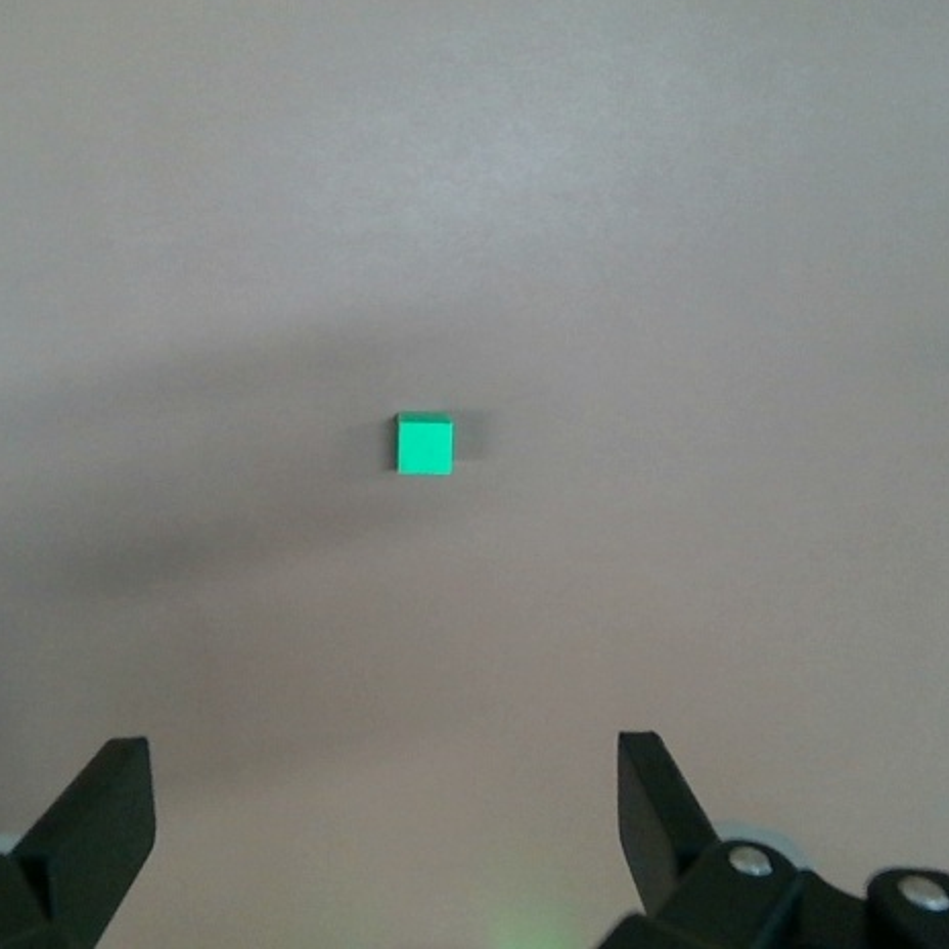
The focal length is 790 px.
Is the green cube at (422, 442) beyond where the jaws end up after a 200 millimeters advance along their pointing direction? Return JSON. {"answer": true}
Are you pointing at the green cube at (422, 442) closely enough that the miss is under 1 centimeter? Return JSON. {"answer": false}
